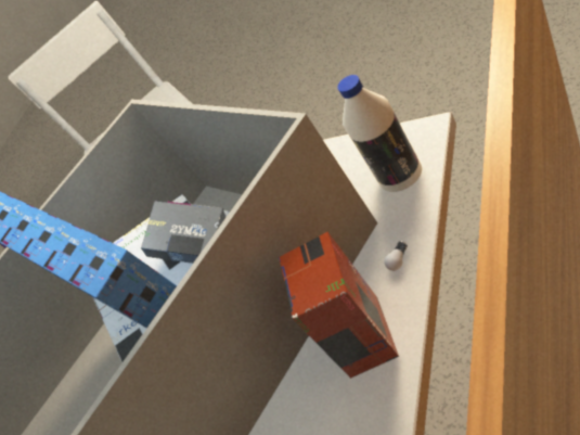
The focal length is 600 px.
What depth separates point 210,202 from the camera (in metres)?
1.079

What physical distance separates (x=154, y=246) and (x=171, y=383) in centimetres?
20.4

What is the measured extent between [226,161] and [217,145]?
0.040 metres

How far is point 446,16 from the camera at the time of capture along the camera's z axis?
8.198 ft

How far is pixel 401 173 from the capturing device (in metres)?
0.845

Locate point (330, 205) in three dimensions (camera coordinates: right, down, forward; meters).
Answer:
(0.051, -0.015, 0.772)

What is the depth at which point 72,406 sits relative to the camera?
0.929 m

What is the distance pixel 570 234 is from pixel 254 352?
15.54 inches

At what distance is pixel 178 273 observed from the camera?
0.812 m

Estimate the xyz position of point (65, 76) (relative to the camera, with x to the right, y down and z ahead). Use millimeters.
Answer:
(-827, -519, 2185)

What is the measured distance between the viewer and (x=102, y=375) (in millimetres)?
937

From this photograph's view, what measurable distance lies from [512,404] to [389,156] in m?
0.489

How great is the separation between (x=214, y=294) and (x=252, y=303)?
0.200 ft

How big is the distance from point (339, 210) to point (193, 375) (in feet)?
0.924

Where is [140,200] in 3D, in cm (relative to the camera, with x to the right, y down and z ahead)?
(-25.7, -3.0, 102.3)

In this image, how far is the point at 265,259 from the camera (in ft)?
2.320

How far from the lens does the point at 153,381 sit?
0.623 m

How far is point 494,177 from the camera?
461 mm
